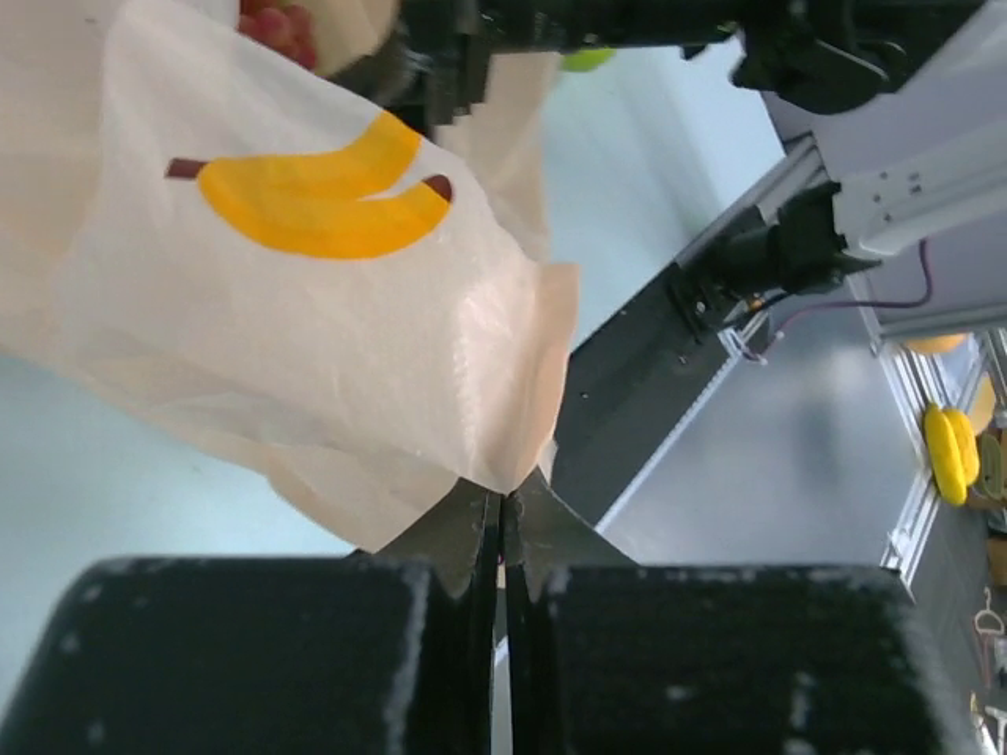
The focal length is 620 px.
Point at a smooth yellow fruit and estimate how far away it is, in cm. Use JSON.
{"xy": [938, 431], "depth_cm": 91.6}
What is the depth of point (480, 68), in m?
0.23
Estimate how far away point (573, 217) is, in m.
0.52
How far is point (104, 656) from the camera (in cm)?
3.1
